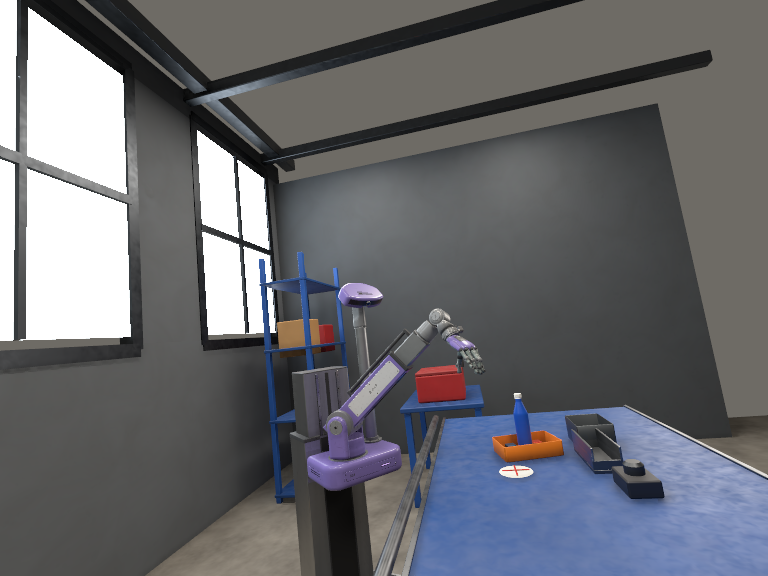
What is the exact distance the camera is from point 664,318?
12.323 ft

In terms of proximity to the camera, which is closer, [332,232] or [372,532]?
[372,532]

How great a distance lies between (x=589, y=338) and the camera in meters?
3.884

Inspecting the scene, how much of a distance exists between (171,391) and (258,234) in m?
2.093

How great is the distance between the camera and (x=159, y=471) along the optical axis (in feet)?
8.448

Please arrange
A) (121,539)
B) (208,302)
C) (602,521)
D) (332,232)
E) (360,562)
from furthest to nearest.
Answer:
(332,232)
(208,302)
(121,539)
(360,562)
(602,521)

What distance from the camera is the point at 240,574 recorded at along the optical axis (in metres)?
2.258

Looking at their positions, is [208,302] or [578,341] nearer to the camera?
[208,302]

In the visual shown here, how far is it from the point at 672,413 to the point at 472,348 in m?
3.554

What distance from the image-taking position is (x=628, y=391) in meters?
3.760

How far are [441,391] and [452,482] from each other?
1758 mm

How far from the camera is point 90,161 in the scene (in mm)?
2405

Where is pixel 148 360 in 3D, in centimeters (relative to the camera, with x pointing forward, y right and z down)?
(261.4, -163.4, 50.3)

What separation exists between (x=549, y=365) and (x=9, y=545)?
13.499 ft

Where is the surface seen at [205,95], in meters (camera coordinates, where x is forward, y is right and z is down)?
(3.320, -1.573, -1.697)

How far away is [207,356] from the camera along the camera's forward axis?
320.3 cm

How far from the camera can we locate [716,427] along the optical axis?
357.2 cm

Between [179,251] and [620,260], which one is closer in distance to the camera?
[179,251]

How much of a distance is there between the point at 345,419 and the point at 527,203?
11.480ft

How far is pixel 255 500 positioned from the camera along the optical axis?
10.999 feet

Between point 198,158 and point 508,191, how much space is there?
125.25 inches

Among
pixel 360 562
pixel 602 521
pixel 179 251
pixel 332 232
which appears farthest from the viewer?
pixel 332 232

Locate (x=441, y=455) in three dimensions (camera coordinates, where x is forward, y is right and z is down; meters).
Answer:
(1.544, 0.236, 0.686)
